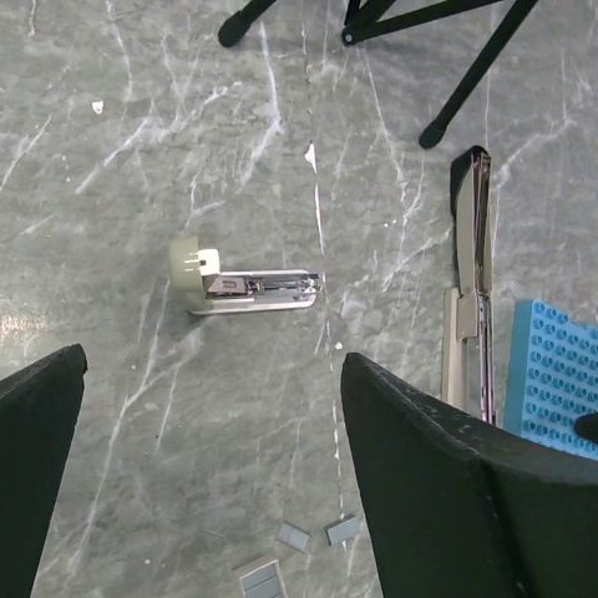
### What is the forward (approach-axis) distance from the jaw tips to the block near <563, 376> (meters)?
About 0.158 m

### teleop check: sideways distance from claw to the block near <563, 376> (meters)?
Right 0.317 m

